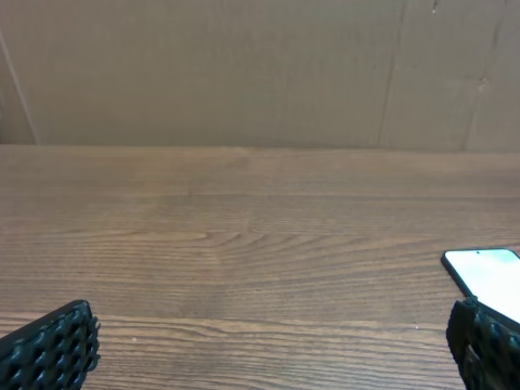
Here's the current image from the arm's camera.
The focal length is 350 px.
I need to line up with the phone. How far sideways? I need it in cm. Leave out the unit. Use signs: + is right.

+21.6

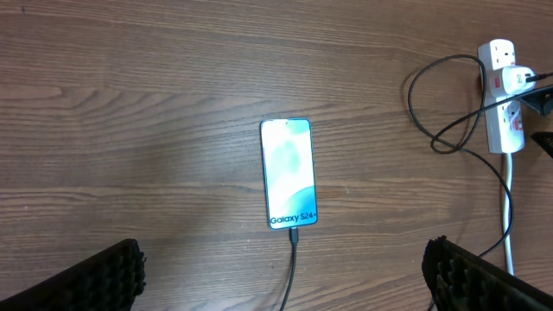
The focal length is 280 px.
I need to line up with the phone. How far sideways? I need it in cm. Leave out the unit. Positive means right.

+2.0

